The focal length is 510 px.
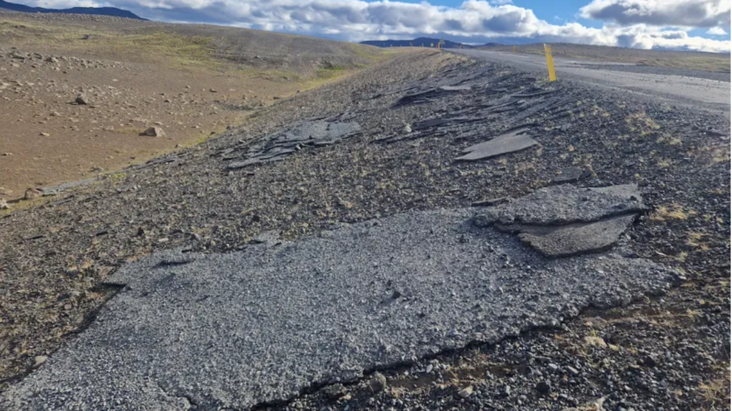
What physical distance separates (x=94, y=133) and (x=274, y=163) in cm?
1035

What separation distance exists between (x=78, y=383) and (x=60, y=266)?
11.1 ft

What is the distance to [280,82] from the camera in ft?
111

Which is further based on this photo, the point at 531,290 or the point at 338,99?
the point at 338,99

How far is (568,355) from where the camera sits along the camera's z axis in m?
3.63

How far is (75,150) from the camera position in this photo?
16.0 m

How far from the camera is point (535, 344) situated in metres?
3.82

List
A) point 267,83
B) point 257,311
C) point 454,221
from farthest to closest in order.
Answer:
point 267,83 → point 454,221 → point 257,311

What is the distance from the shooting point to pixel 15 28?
42.9 meters

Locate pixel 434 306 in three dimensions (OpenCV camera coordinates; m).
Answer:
(0.61, 0.89, 4.49)

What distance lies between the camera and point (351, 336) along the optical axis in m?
4.28

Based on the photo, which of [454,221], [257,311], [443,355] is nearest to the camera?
[443,355]

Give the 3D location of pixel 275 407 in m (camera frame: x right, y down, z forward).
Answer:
(-0.68, 1.51, 3.79)

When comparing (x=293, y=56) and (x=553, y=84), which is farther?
(x=293, y=56)

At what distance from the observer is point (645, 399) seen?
3.17m

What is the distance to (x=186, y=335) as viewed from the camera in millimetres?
4785

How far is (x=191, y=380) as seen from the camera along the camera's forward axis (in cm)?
412

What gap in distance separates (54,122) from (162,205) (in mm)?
11944

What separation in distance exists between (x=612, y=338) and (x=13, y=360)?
5570mm

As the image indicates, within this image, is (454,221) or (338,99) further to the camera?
(338,99)

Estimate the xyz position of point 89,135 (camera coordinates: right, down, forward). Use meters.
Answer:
(-9.60, -2.42, 17.58)

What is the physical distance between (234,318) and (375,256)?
1672 millimetres

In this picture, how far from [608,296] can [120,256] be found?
6.23 metres
